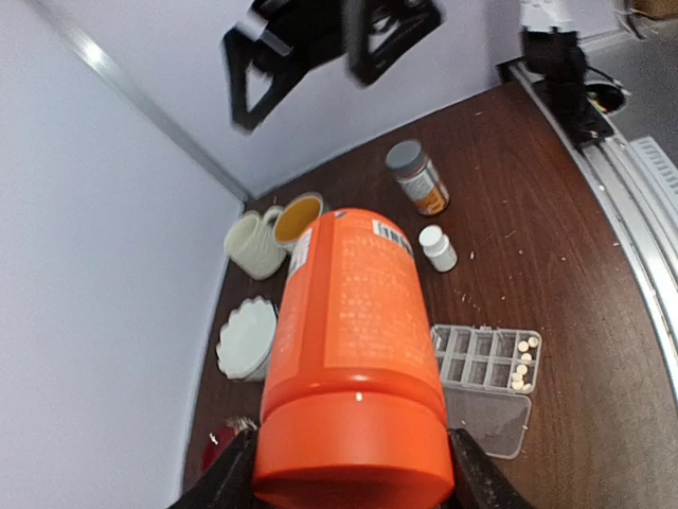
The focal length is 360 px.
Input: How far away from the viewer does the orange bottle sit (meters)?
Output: Approx. 0.07 metres.
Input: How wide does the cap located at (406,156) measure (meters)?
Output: Approx. 0.05 metres.
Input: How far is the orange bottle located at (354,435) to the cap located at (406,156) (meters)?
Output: Approx. 0.43 metres.
